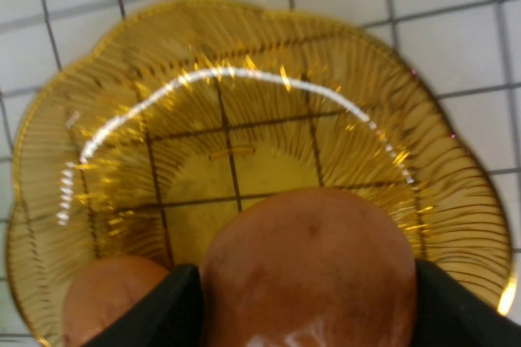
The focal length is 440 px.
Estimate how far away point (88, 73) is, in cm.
24.9
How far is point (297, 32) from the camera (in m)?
0.220
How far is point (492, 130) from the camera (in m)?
0.210
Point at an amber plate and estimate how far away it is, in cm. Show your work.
Pixel: (292, 107)
Opposite edges: (14, 181), (466, 147)
Apparent span = √((466 − 14)² + (181 − 147)²) = 453 px
Physical span ≈ 24.1 cm
Distance from the camera = focal length × physical span / apparent span = 440 × 24.1 / 453 = 23.4 cm
